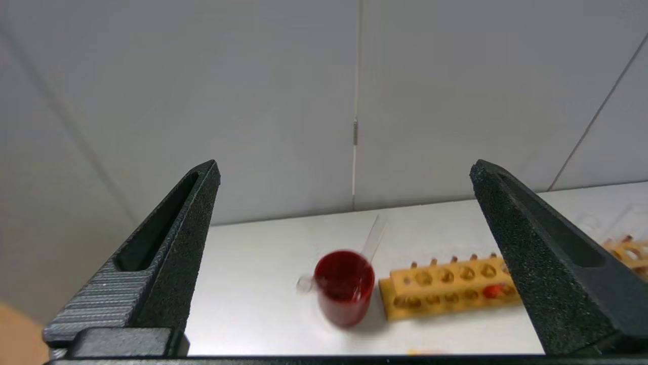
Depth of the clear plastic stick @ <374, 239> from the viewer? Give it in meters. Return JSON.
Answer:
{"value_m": 0.594}
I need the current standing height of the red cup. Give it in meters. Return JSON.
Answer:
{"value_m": 0.092}
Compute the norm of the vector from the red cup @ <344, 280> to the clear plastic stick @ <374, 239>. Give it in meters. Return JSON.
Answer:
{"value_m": 0.115}
